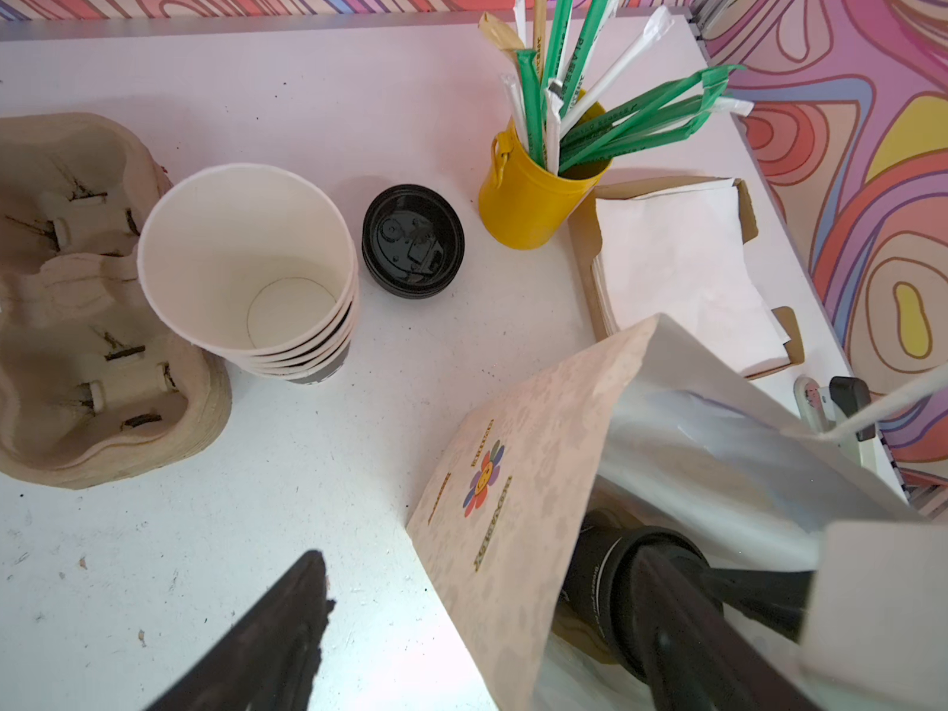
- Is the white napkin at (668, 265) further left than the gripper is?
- No
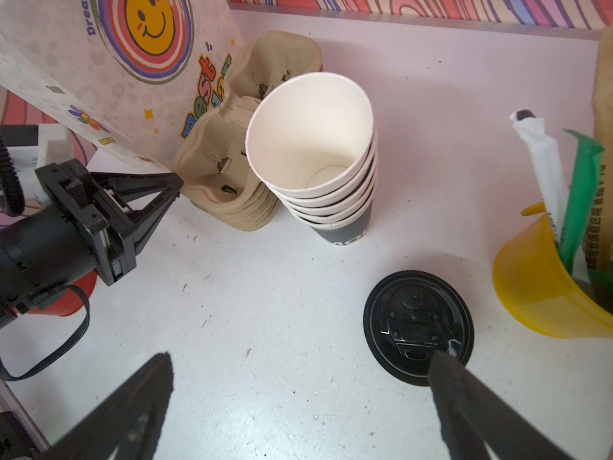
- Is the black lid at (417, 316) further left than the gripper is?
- No
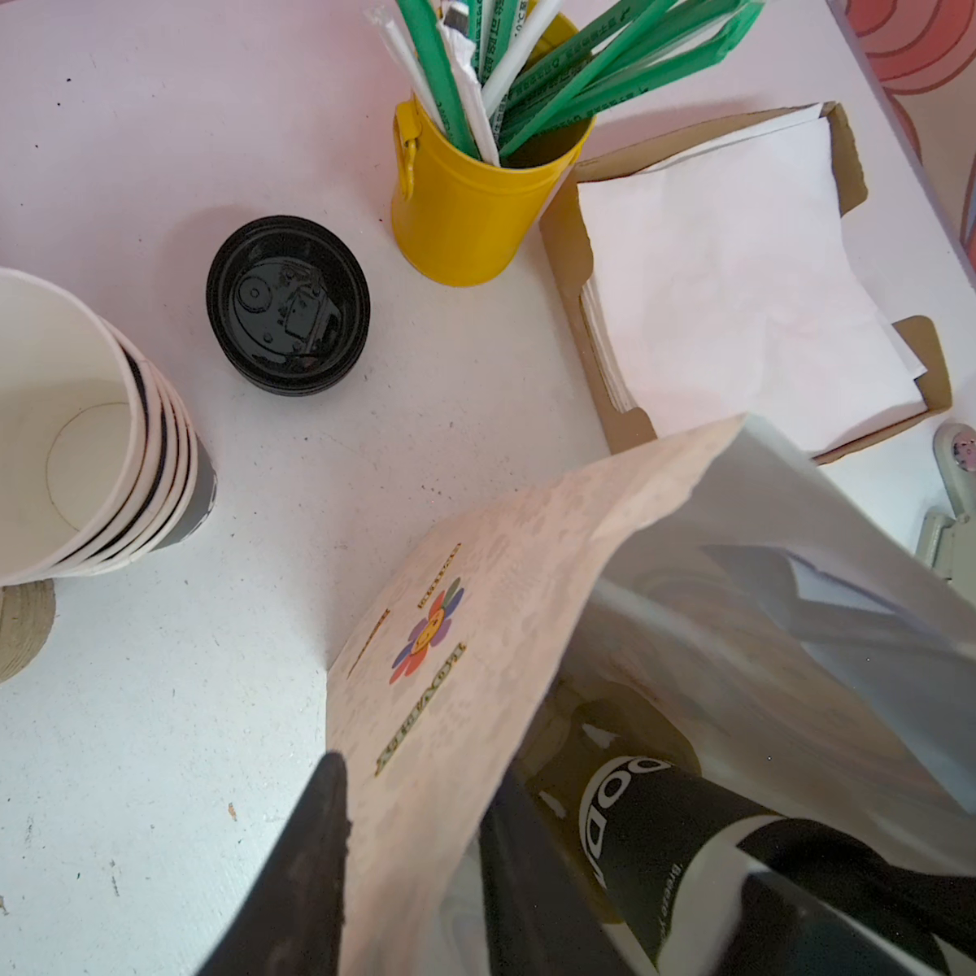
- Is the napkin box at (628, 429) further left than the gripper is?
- No
